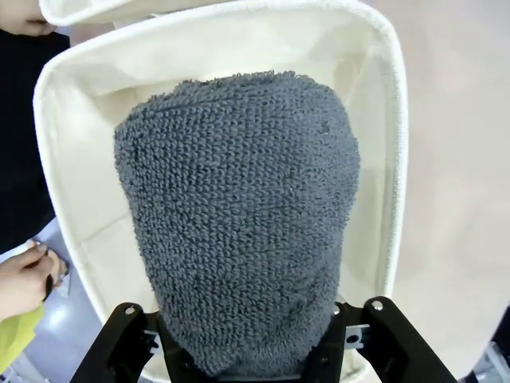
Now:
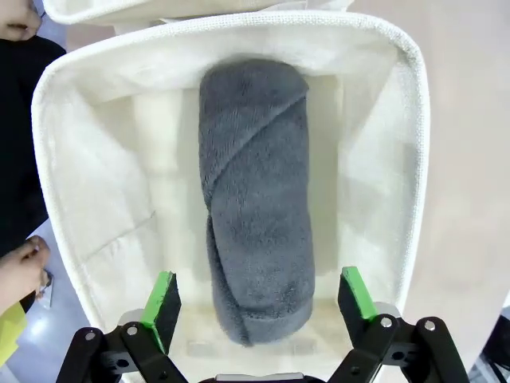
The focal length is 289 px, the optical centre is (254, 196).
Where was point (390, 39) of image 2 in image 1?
[361, 18]
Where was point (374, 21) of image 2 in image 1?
[341, 1]
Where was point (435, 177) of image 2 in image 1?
[436, 160]
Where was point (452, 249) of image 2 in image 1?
[457, 235]
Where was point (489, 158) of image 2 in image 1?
[494, 141]
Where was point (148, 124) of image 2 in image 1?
hidden
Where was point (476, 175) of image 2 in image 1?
[481, 159]
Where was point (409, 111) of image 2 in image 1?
[386, 89]
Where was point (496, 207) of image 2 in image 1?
[503, 192]
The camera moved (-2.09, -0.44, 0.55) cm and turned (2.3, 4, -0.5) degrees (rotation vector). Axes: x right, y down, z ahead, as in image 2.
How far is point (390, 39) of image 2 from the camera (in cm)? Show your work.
Match in image 1: (361, 18)
Lens distortion: too large to triangulate
Depth by eye ≈ 10.8 cm
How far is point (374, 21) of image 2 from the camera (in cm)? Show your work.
Match in image 1: (341, 1)
Lens distortion: too large to triangulate
Depth by eye ≈ 10.0 cm
